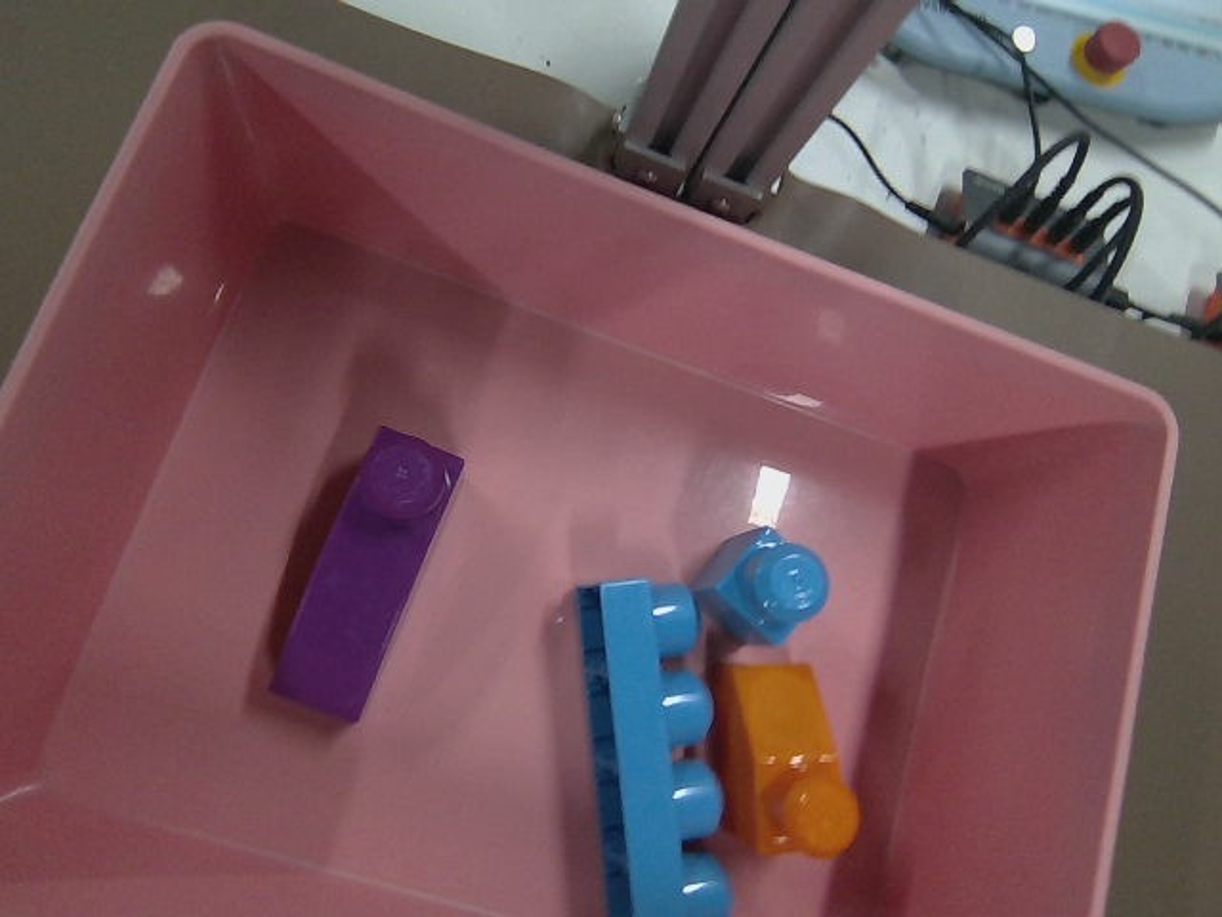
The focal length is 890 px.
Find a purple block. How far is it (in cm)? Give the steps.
Position in the image: (392, 511)
Opposite edges: (311, 705), (420, 440)
Apparent size = √((420 - 311)² + (705 - 440)²) = 287 px
True size ≈ 9.5 cm
Depth = focal length · true size / apparent size = 890 · 9.5 / 287 = 29.5 cm
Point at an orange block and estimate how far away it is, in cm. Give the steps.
Position in the image: (791, 801)
Opposite edges: (763, 665), (798, 851)
Apparent size = √((798 - 763)² + (851 - 665)²) = 189 px
True size ≈ 6.4 cm
Depth = focal length · true size / apparent size = 890 · 6.4 / 189 = 30.1 cm
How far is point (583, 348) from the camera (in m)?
0.362
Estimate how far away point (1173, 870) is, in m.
0.367
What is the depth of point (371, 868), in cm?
31.4
